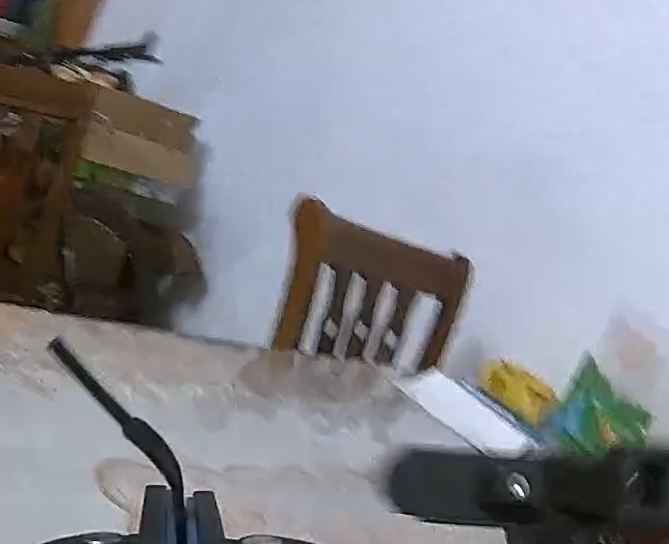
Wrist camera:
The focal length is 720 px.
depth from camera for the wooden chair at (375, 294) 44.1 inches
